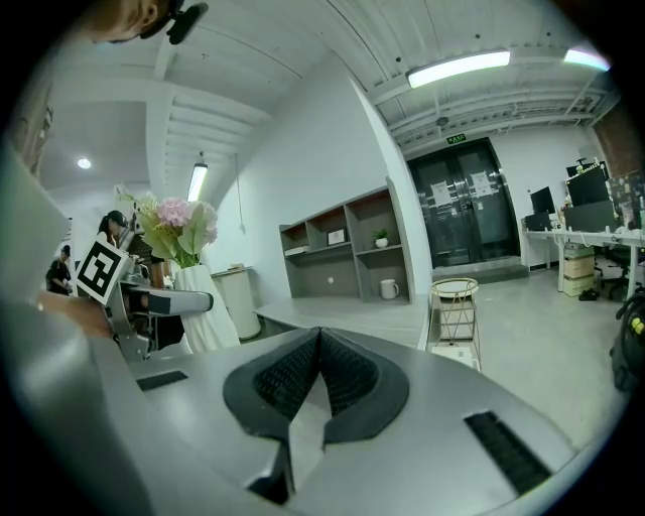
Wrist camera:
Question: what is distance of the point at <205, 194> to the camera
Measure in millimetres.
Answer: Approx. 2681 mm

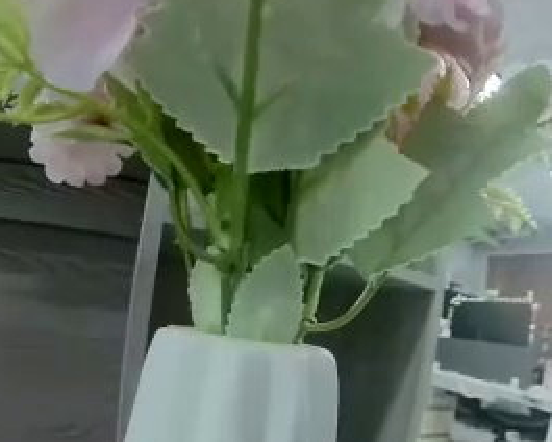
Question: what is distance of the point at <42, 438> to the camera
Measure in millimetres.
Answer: Approx. 198 mm

